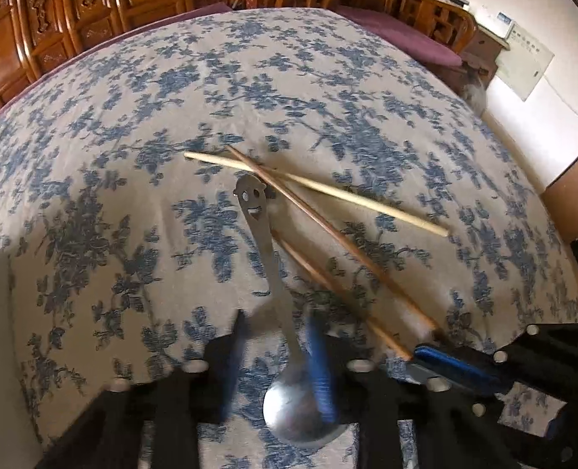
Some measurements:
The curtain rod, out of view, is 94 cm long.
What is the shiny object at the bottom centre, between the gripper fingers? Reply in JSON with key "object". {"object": "spoon"}
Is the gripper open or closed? The gripper is open.
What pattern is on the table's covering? Blue leafy floral print
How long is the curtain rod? The curtain rod is 94 cm long.
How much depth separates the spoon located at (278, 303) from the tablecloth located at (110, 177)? 2.9 cm
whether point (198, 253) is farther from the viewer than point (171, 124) No
